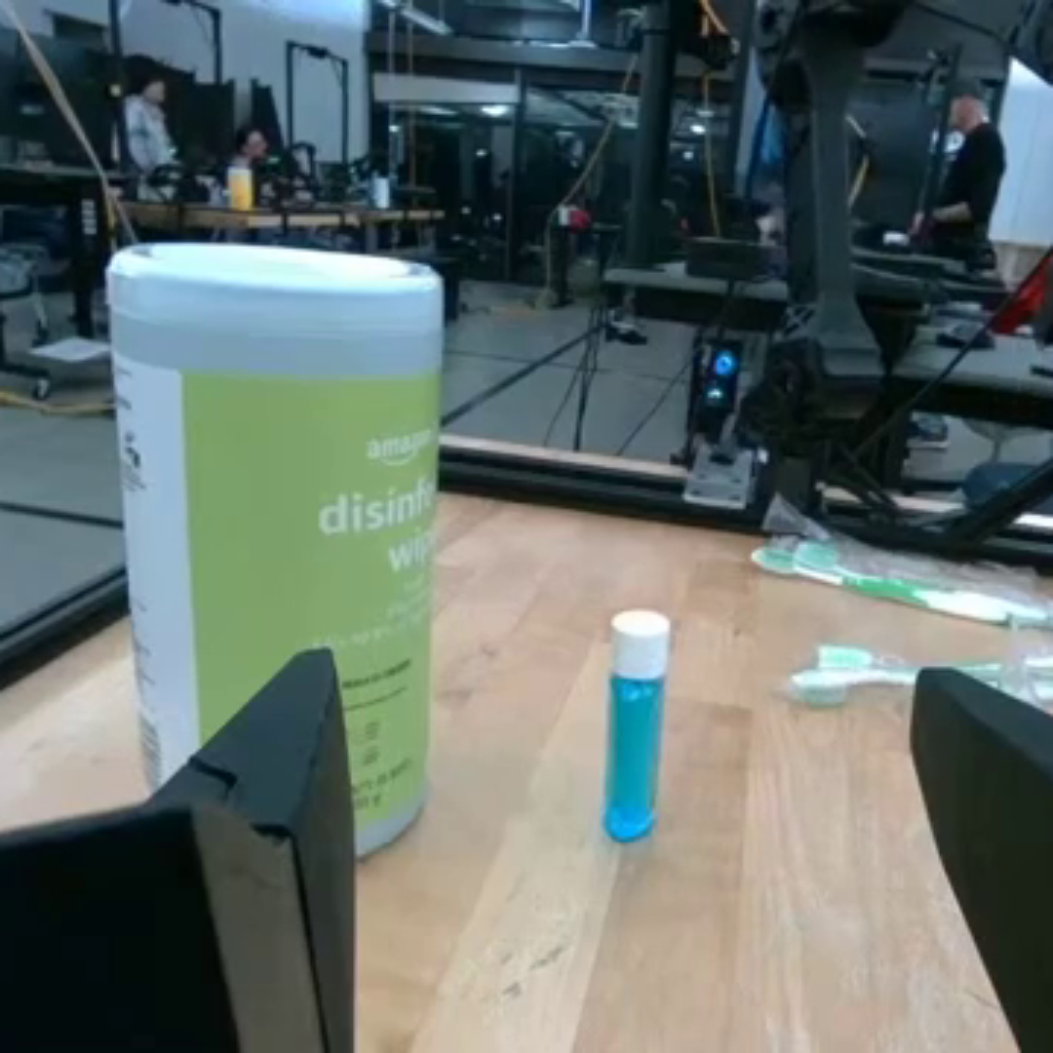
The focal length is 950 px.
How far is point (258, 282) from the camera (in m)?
0.271
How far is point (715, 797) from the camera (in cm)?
41.6
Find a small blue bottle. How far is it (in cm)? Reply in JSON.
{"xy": [639, 627], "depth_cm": 36.1}
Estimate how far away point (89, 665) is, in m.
0.463
